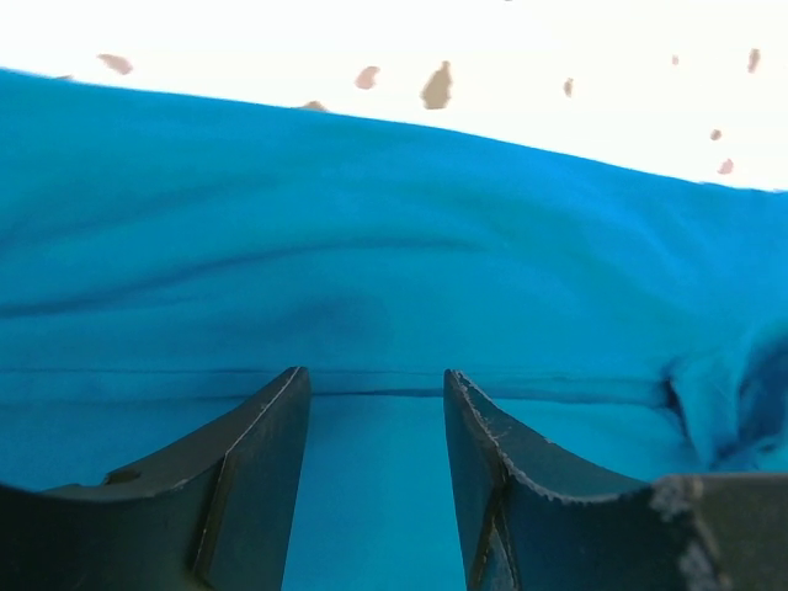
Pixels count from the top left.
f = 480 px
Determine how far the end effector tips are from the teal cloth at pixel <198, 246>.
7.4 cm
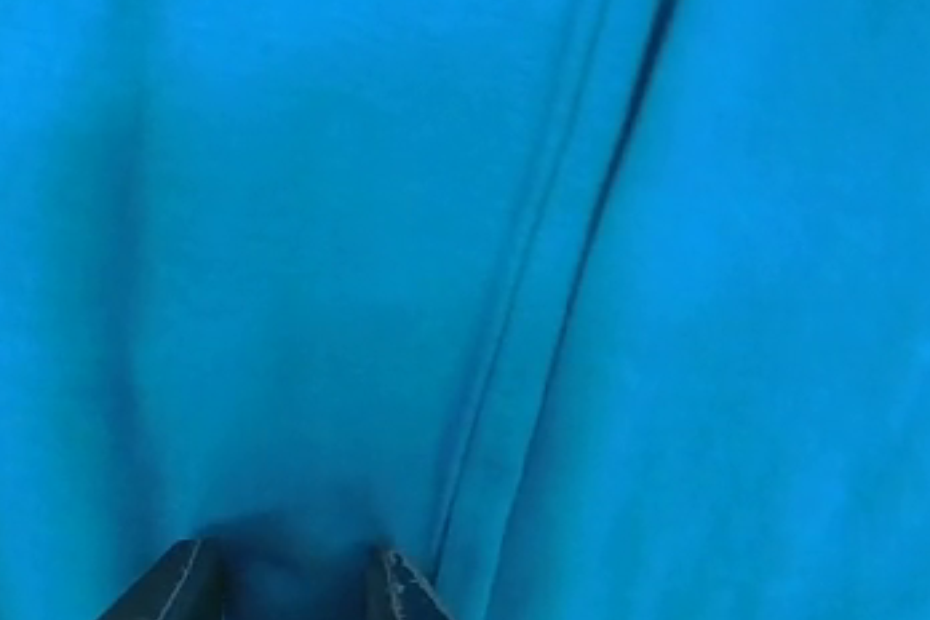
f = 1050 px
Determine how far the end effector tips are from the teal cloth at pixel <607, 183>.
6.8 cm
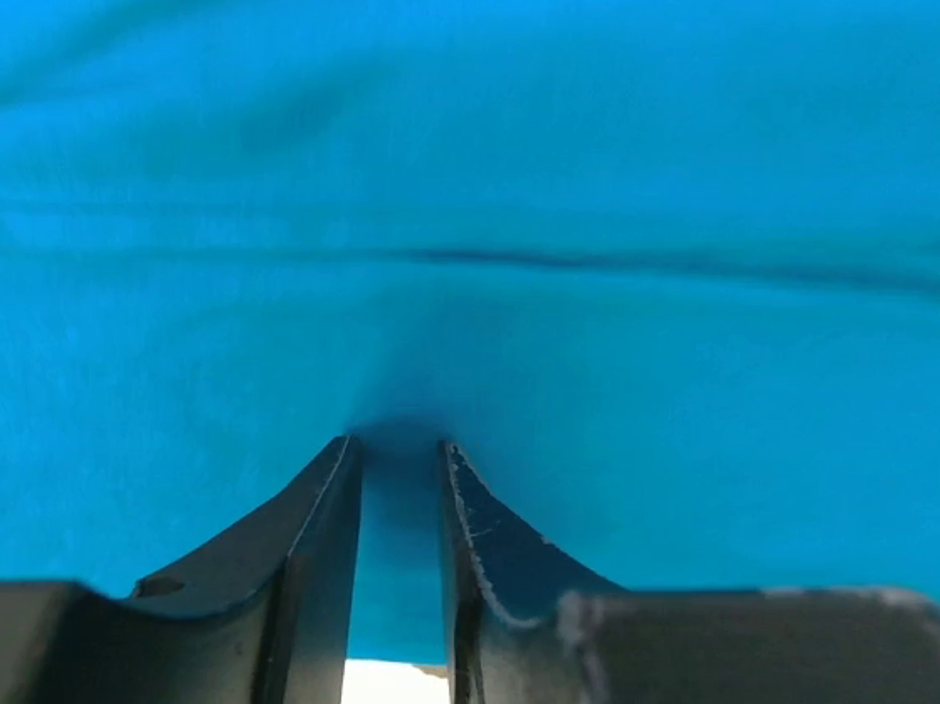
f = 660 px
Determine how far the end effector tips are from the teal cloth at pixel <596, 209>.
6.8 cm
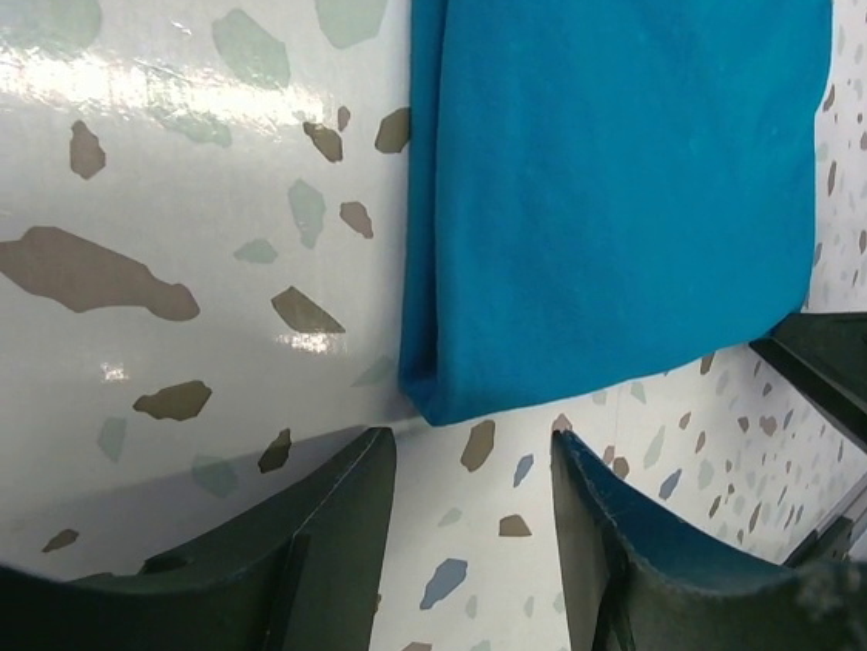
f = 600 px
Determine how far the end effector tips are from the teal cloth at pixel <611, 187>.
7.9 cm
